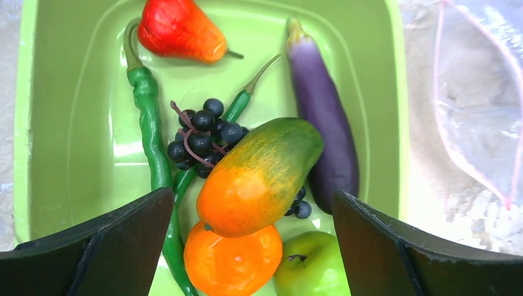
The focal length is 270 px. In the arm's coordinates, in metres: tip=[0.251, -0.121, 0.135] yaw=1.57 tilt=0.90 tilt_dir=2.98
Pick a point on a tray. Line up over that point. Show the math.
Tray: pixel (24, 123)
Spot straight below the gripper: (245, 188)
Error right in the picture ≈ -0.138 m
Error up in the picture ≈ 0.041 m
Picture right, in the arm's axes = (cos(yaw), sin(yaw)) = (cos(1.57), sin(1.57)) = (0.001, 1.000)
Picture up, in the arm's axes = (-sin(yaw), cos(yaw)) = (-1.000, 0.001)
Move = error right × picture right + error up × picture up = -0.138 × (0.001, 1.000) + 0.041 × (-1.000, 0.001) = (-0.041, -0.138) m
Target = tip + move = (0.251, -0.121) + (-0.041, -0.138) = (0.210, -0.259) m
Distance to move = √((-0.041)² + (-0.138)²) = 0.144 m
Lined up before moving (within 0.02 m)? 0.144 ≥ 0.02, so no
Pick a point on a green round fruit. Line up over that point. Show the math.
Green round fruit: pixel (311, 268)
Spot straight below the gripper: (245, 188)
Error right in the picture ≈ 0.061 m
Error up in the picture ≈ -0.072 m
Picture right, in the arm's axes = (cos(yaw), sin(yaw)) = (cos(1.57), sin(1.57)) = (0.001, 1.000)
Picture up, in the arm's axes = (-sin(yaw), cos(yaw)) = (-1.000, 0.001)
Move = error right × picture right + error up × picture up = 0.061 × (0.001, 1.000) + (-0.072) × (-1.000, 0.001) = (0.072, 0.061) m
Target = tip + move = (0.251, -0.121) + (0.072, 0.061) = (0.323, -0.060) m
Distance to move = √(0.072² + 0.061²) = 0.094 m
Lined up before moving (within 0.02 m)? 0.094 ≥ 0.02, so no
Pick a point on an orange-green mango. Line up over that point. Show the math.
Orange-green mango: pixel (259, 176)
Spot straight below the gripper: (245, 188)
Error right in the picture ≈ 0.009 m
Error up in the picture ≈ 0.008 m
Picture right, in the arm's axes = (cos(yaw), sin(yaw)) = (cos(1.57), sin(1.57)) = (0.001, 1.000)
Picture up, in the arm's axes = (-sin(yaw), cos(yaw)) = (-1.000, 0.001)
Move = error right × picture right + error up × picture up = 0.009 × (0.001, 1.000) + 0.008 × (-1.000, 0.001) = (-0.008, 0.009) m
Target = tip + move = (0.251, -0.121) + (-0.008, 0.009) = (0.243, -0.112) m
Distance to move = √((-0.008)² + 0.009²) = 0.012 m
Lined up before moving (within 0.02 m)? 0.012 < 0.02, so yes
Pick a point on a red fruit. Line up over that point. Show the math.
Red fruit: pixel (179, 31)
Spot straight below the gripper: (245, 188)
Error right in the picture ≈ -0.049 m
Error up in the picture ≈ 0.123 m
Picture right, in the arm's axes = (cos(yaw), sin(yaw)) = (cos(1.57), sin(1.57)) = (0.001, 1.000)
Picture up, in the arm's axes = (-sin(yaw), cos(yaw)) = (-1.000, 0.001)
Move = error right × picture right + error up × picture up = -0.049 × (0.001, 1.000) + 0.123 × (-1.000, 0.001) = (-0.123, -0.049) m
Target = tip + move = (0.251, -0.121) + (-0.123, -0.049) = (0.128, -0.170) m
Distance to move = √((-0.123)² + (-0.049)²) = 0.132 m
Lined up before moving (within 0.02 m)? 0.132 ≥ 0.02, so no
